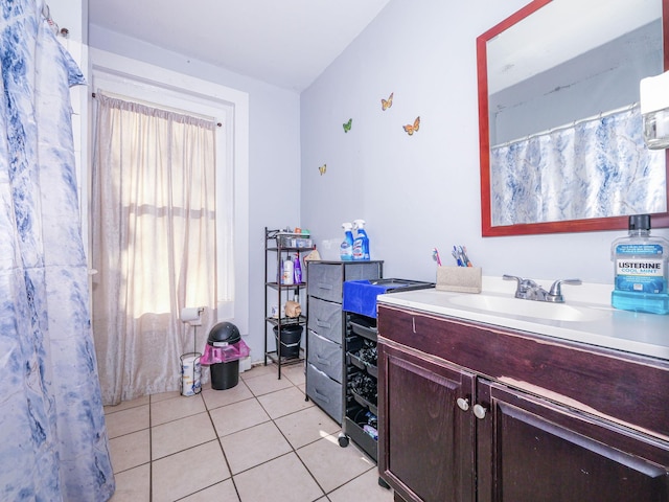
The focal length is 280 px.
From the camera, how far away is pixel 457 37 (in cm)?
140

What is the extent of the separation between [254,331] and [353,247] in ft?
4.47

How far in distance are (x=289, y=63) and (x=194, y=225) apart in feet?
5.22

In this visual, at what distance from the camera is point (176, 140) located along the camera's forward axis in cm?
230

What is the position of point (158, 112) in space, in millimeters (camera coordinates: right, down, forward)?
(-1391, -1093, 2223)

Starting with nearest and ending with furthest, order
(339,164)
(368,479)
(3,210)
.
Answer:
1. (3,210)
2. (368,479)
3. (339,164)

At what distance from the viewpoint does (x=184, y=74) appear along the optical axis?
2311 millimetres

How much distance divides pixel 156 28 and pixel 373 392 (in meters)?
2.86

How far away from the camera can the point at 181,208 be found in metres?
2.29

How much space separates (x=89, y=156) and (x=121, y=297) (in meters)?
0.98

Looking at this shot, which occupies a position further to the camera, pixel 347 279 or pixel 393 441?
pixel 347 279

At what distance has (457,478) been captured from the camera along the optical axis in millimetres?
874

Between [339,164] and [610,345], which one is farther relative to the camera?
[339,164]

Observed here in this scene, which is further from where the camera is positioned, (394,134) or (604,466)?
(394,134)

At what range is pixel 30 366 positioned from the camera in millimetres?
877

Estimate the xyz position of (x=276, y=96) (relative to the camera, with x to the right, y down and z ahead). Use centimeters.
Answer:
(-57, -150, 275)

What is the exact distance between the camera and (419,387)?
1.00 meters

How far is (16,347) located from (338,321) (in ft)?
4.22

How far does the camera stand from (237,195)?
8.20ft

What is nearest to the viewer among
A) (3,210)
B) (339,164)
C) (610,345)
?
(610,345)

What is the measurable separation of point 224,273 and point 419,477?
209 cm

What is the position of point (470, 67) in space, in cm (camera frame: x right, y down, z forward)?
(66, -88, 136)

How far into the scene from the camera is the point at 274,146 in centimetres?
273
